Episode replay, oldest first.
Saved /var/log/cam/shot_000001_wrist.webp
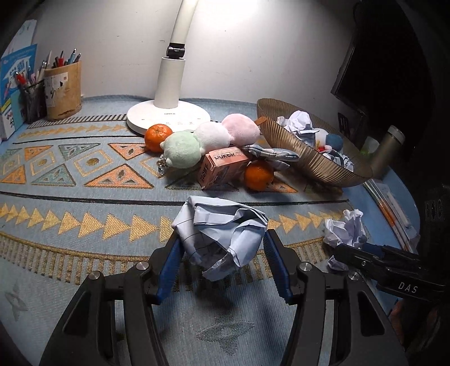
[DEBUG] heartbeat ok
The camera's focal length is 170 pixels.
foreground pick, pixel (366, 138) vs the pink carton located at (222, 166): the pink carton located at (222, 166)
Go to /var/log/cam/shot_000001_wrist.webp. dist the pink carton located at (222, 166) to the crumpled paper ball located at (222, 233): 0.095 metres
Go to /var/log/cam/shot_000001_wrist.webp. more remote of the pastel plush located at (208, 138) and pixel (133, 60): pixel (133, 60)
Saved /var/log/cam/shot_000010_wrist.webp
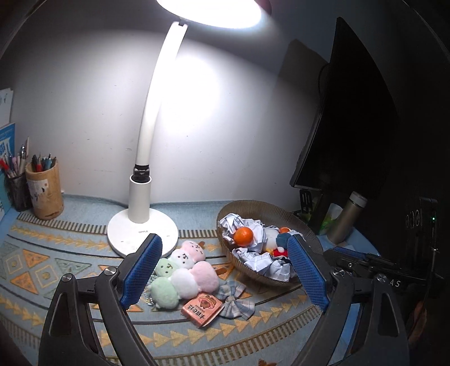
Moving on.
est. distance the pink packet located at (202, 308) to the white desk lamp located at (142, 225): 0.217 metres
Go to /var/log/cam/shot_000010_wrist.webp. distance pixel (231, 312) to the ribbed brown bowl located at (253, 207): 0.297 metres
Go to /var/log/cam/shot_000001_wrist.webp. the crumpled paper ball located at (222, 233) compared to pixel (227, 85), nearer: the crumpled paper ball located at (222, 233)
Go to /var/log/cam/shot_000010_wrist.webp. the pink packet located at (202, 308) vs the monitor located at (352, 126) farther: the monitor
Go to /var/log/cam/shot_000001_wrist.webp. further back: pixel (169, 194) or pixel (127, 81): pixel (127, 81)
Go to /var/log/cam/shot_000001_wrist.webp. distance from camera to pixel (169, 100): 0.290 metres
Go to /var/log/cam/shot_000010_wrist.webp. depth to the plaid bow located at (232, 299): 0.252 metres
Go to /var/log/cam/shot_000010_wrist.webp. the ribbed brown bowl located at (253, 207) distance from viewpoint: 0.479 metres
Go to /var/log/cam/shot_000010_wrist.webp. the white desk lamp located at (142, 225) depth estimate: 0.345 metres
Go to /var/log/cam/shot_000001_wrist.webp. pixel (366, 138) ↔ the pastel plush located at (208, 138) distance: 0.522 metres
